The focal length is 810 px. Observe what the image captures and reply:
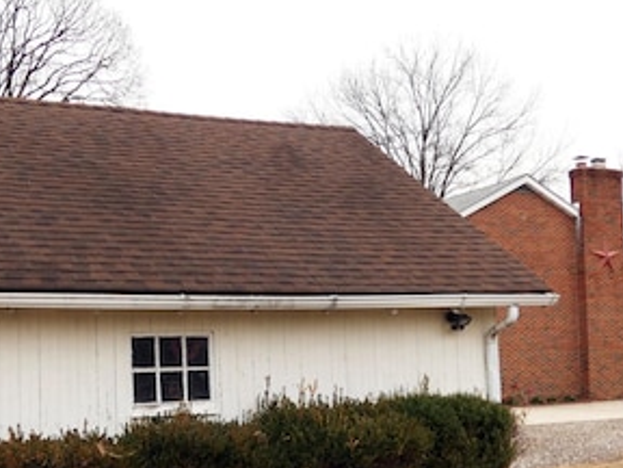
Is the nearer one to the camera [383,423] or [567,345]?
[383,423]

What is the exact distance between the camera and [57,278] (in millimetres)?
6696

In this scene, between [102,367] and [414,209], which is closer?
[102,367]

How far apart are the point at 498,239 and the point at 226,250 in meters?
14.6

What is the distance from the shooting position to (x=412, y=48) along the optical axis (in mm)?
35222

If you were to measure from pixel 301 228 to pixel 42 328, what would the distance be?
10.4ft

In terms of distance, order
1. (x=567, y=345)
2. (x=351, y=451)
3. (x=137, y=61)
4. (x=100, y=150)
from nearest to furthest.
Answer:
(x=351, y=451) < (x=100, y=150) < (x=567, y=345) < (x=137, y=61)

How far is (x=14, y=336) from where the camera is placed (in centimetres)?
666

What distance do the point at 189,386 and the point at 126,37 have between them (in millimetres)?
24816

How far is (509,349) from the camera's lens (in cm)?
2116

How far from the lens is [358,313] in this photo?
26.7 feet

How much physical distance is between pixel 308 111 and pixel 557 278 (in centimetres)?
1844

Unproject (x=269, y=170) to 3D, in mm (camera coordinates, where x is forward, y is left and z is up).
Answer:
(10239, 544, 780)

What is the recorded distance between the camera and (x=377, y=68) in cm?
3579

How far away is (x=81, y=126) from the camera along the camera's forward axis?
9.94 meters

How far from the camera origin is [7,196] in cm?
781

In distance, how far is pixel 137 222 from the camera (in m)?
8.08

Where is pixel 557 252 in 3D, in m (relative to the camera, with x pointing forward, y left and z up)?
(22.17, -6.45, -0.54)

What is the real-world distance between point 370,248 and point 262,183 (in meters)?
1.74

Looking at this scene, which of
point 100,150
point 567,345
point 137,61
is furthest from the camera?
point 137,61

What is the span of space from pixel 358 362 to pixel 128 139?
13.5ft

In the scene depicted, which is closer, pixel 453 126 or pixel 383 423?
pixel 383 423

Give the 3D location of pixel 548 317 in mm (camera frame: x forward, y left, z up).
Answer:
(21861, -6198, -2242)
